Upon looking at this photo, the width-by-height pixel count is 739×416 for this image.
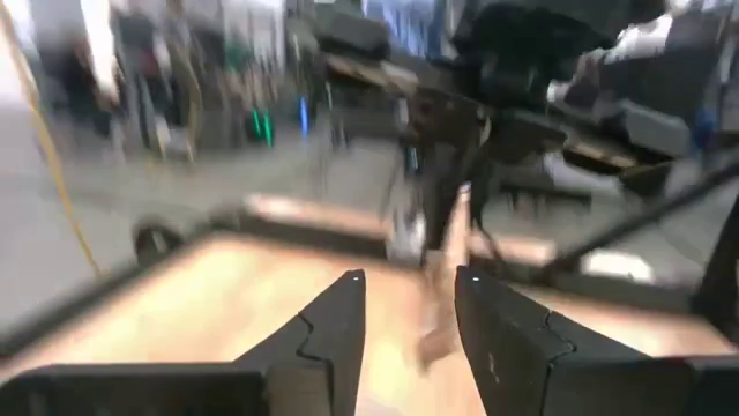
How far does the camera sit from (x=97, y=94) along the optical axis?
3.942 metres

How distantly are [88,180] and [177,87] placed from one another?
4.887 feet

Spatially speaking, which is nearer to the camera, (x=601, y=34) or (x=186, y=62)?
(x=601, y=34)

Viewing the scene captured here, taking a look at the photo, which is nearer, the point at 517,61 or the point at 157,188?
the point at 517,61

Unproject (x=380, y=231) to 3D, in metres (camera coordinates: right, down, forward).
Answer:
(0.013, 0.034, 0.644)

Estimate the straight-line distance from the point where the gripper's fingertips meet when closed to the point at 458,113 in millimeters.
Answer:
95

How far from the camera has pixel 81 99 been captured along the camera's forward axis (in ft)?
12.761

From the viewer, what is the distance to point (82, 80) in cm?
384.5

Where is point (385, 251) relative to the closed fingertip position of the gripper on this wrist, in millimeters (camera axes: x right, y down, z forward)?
(9, 41, 461)

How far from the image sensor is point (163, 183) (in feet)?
11.687

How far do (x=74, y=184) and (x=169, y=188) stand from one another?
0.784 meters

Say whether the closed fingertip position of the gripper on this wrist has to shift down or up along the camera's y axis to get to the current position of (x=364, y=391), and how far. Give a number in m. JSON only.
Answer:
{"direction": "down", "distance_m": 0.142}

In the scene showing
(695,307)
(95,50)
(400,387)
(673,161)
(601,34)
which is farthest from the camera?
(95,50)

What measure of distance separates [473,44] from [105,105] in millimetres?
4957

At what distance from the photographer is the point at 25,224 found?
2524 millimetres

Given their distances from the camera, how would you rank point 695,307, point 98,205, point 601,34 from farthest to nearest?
point 98,205, point 695,307, point 601,34

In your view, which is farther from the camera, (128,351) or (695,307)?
(695,307)

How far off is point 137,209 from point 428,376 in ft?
10.482

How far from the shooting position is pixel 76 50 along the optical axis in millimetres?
3759

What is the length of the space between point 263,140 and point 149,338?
4.944 m

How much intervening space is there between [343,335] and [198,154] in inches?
196.40

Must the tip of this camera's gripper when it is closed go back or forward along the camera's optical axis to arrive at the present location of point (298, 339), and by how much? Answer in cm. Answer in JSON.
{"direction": "back", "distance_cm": 4.5}

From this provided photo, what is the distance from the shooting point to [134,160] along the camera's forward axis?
419.9 centimetres

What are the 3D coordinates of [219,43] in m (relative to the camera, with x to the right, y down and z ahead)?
(-1.796, -1.984, 4.373)

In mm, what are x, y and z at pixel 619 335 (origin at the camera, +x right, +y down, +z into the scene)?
(299, 150, 449)

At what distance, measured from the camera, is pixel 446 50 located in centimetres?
17.6

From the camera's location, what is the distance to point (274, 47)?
4.711 m
